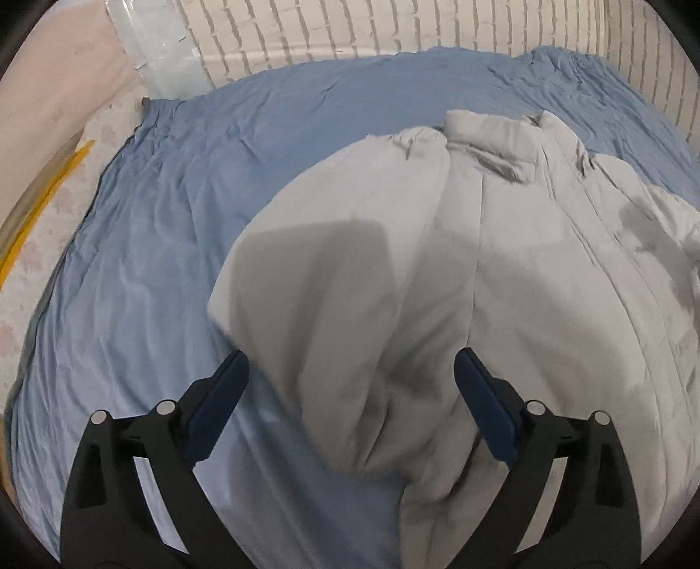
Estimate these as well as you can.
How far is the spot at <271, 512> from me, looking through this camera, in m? 0.159m
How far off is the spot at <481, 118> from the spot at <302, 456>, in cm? 42.0cm
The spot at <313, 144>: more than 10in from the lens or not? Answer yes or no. yes
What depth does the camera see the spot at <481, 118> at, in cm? 27.9cm
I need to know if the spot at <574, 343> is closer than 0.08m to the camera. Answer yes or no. no
